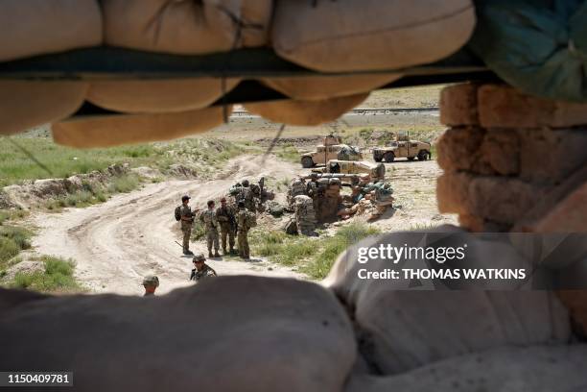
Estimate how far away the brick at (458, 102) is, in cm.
408.2
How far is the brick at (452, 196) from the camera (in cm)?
419.9
